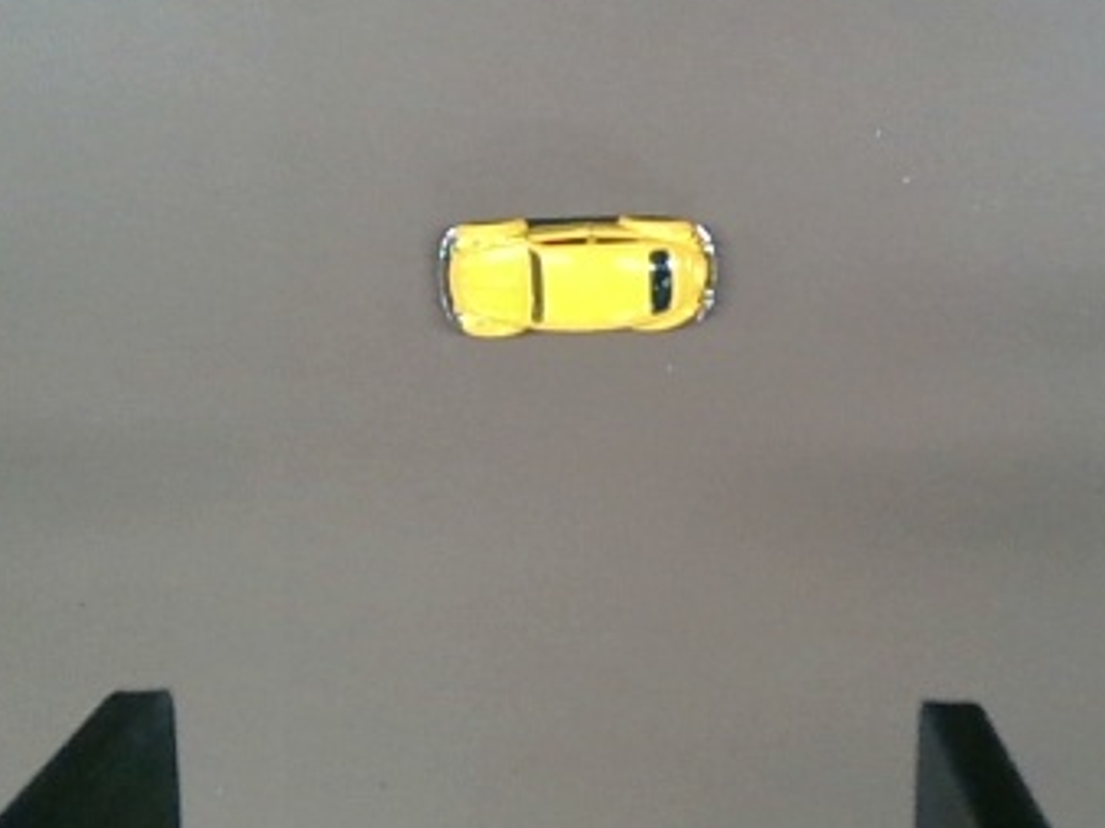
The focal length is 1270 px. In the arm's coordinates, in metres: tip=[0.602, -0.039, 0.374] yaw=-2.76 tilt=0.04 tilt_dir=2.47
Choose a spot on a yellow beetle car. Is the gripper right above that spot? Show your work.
Yellow beetle car: pixel (591, 272)
Where the gripper would land: (587, 292)
Error right in the picture ≈ 0.001 m
Error up in the picture ≈ 0.008 m
Picture right, in the arm's axes = (cos(yaw), sin(yaw)) = (cos(-2.76), sin(-2.76)) = (-0.928, -0.372)
Picture up, in the arm's axes = (-sin(yaw), cos(yaw)) = (0.372, -0.928)
Move = error right · picture right + error up · picture up = 0.001 · (-0.928, -0.372) + 0.008 · (0.372, -0.928) = (0.002, -0.008) m
Goal = tip + move = (0.602, -0.039) + (0.002, -0.008) = (0.604, -0.047) m
Length of the move = √(0.002² + (-0.008)²) = 0.008 m
Lined up (within 0.02 m)? 0.008 < 0.02, so yes
